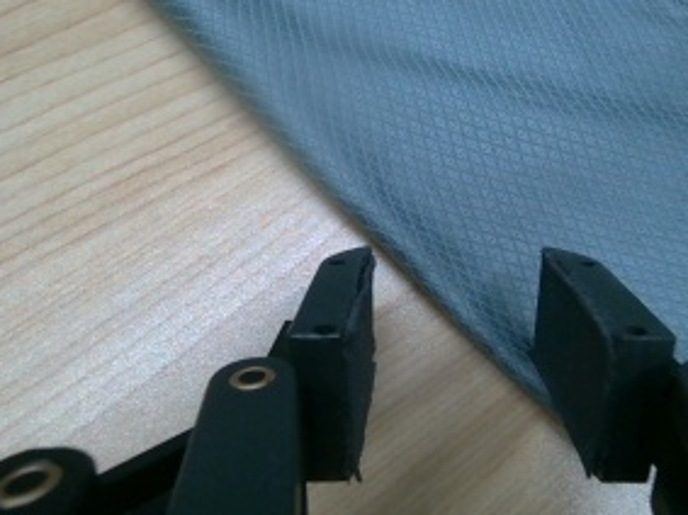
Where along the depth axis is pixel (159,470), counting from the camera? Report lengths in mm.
About 67 millimeters.
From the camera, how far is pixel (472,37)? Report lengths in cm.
About 14.1 centimeters.
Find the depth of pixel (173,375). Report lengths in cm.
About 11.2 centimeters.
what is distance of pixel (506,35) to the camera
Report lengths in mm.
About 141 millimeters.
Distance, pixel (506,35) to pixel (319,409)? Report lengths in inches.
About 4.6 inches.
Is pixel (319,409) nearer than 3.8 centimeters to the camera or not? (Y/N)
N.
